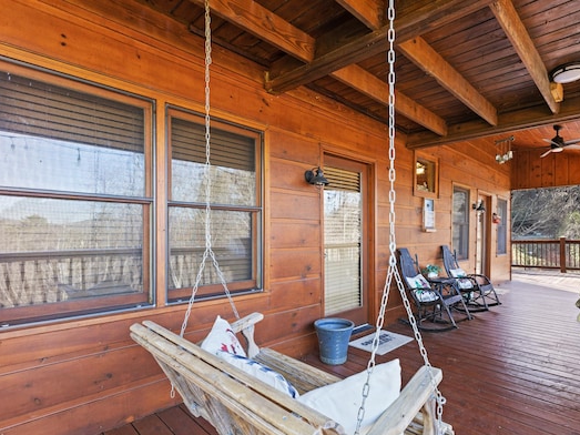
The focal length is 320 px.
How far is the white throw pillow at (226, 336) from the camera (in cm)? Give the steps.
Edge pixels: (208, 333), (246, 356)
Real span ≈ 23.0 cm
Span in the image = √((246 − 208)² + (356 − 333)²) = 44 px
Distance = focal length × real span / span in the image = 320 × 23.0 / 44 = 167.3 cm
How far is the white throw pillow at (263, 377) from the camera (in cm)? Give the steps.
Edge pixels: (219, 350), (299, 395)
Real span ≈ 37.3 cm
Span in the image = √((299 − 219)² + (395 − 350)²) = 92 px
Distance = focal length × real span / span in the image = 320 × 37.3 / 92 = 129.7 cm
